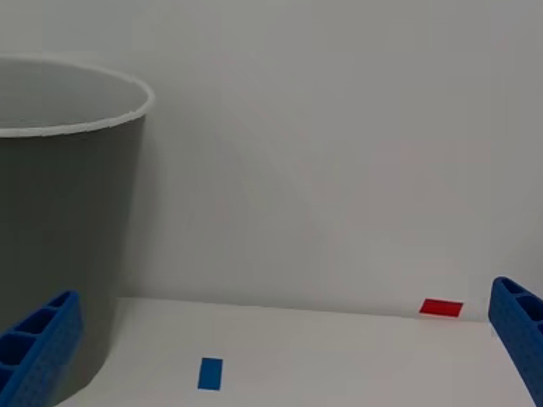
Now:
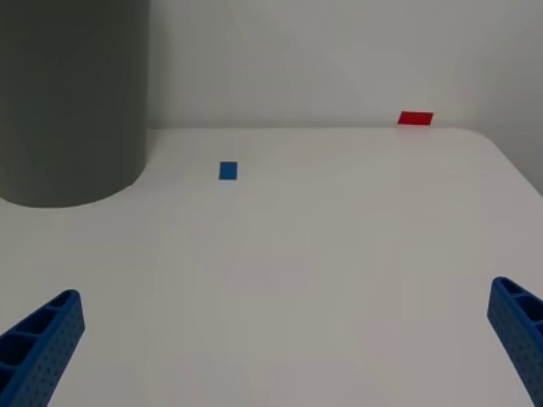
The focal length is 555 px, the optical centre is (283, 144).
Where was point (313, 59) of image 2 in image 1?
[327, 232]
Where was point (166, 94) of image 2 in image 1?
[147, 257]
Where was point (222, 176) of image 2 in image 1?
[203, 382]
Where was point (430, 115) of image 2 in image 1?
[459, 306]
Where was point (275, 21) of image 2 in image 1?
[286, 186]
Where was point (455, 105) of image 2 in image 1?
[489, 297]
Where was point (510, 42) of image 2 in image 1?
out of view
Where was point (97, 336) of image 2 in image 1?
out of view
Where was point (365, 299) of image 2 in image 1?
out of view
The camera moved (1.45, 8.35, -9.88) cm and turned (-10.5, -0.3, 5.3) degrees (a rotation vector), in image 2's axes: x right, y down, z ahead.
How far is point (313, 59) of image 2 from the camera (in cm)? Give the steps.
Same point in image 1: (327, 232)
Lens distortion: small
With the camera's turn undone = (327, 232) rotated by (10.5, 0.3, -5.3) degrees = (333, 125)
Shift in y = 125 - 59 = 66 px
Pixels from centre = 125 - 144 = -19 px
Depth = (focal length * move down - pixels from centre * move ahead) / shift = (555 * 8.35 - (-19) * (-9.88)) / 66 = (4634.25 - 187.72) / 66 = 4446.53 / 66 = 67.4 cm
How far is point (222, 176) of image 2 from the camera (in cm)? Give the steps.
Same point in image 1: (203, 382)
Lens distortion: small
With the camera's turn undone = (203, 382) rotated by (10.5, 0.3, -5.3) degrees = (227, 275)
Shift in y = 275 - 176 = 99 px
Pixels from centre = 275 - 144 = 131 px
Depth = (focal length * move down - pixels from centre * move ahead) / shift = (555 * 8.35 - 131 * (-9.88)) / 99 = (4634.25 - (-1294.28)) / 99 = 5928.53 / 99 = 59.9 cm
